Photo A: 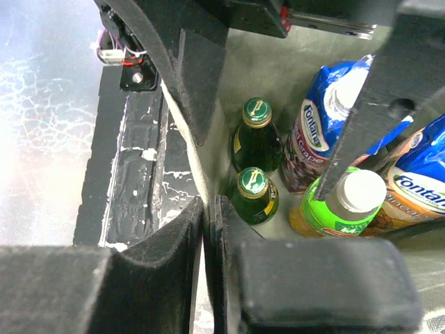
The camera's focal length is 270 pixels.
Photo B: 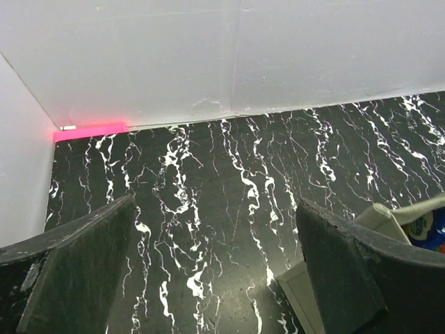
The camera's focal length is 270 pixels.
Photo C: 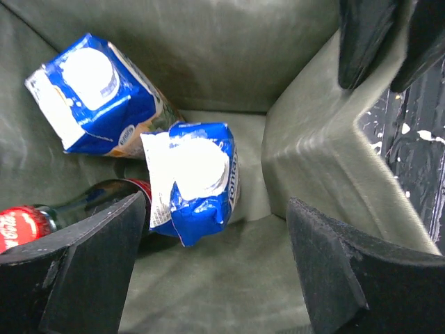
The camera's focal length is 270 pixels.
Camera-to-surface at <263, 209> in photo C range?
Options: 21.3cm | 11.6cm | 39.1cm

39.1cm

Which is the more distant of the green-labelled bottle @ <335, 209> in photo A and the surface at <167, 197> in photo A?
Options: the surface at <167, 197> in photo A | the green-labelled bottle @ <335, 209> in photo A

the surface at <167, 197> in photo A

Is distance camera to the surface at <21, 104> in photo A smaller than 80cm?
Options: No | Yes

Yes

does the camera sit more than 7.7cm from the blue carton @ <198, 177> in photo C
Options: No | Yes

Yes

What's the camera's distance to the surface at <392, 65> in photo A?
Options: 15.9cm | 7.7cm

7.7cm

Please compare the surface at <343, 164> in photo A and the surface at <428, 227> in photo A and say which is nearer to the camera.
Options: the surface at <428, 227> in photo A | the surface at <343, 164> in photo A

the surface at <343, 164> in photo A

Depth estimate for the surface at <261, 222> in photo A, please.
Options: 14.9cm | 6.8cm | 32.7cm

32.7cm

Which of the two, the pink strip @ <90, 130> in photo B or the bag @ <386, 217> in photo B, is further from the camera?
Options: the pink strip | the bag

the pink strip

